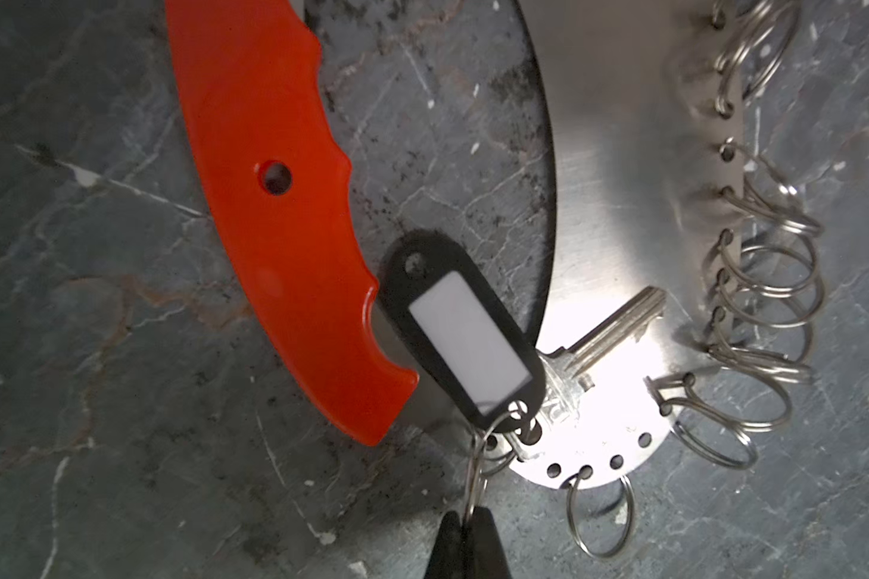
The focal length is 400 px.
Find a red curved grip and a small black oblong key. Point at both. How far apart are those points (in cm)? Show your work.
Red curved grip: at (244, 47), depth: about 8.0 cm
Small black oblong key: at (466, 343), depth: about 9.9 cm
Offset in the image plane: about 7.2 cm
Depth offset = 9.9 - 8.0 = 1.9 cm
Distance = sqrt(offset in the image plane^2 + depth offset^2) = sqrt(7.2^2 + 1.9^2) = 7.4 cm
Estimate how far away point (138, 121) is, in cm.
8.2
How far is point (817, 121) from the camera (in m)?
0.104
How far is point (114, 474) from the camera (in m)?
0.093
